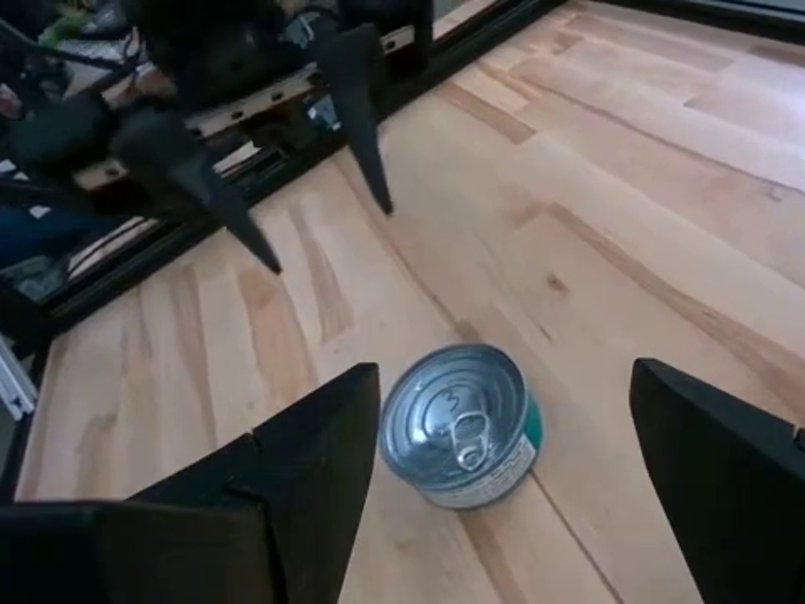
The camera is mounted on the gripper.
- Is the small round tuna can at column 462, row 420 right of the gripper or left of it?
- Left
- Along the line the hand is pointing, how far ahead of the fingertips does the small round tuna can at column 462, row 420 lie?
- 15.3 cm
- In the robot's wrist image, does the tool tip move up or down to aim at the small round tuna can at column 462, row 420?
- Down
